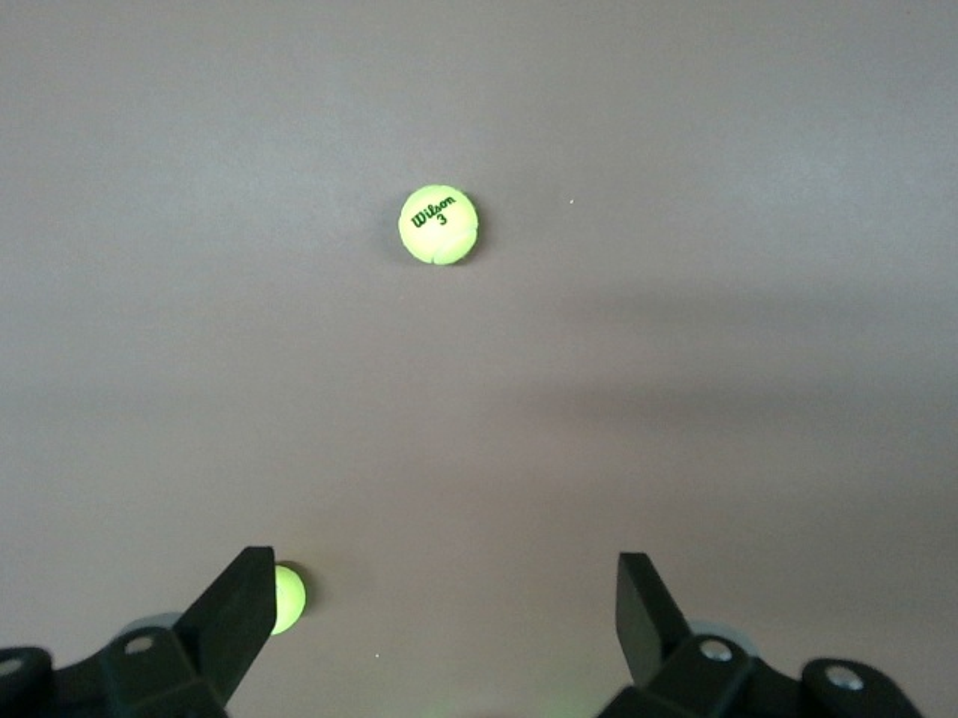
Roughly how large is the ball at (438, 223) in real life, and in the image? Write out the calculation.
True size ≈ 6.5 cm
Opposite edges: (438, 186), (438, 264)
Size in pixels = 264 − 186 = 78 px
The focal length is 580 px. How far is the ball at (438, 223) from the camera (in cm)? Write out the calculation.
Distance from the camera = focal length × true size / size in pixels = 580 × 6.5 / 78 = 48.3 cm
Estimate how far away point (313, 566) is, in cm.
62.7
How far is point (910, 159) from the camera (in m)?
0.52
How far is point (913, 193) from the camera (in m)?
0.53
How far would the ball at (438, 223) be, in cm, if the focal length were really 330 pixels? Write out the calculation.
Distance from the camera = focal length × true size / size in pixels = 330 × 6.5 / 78 = 27.5 cm
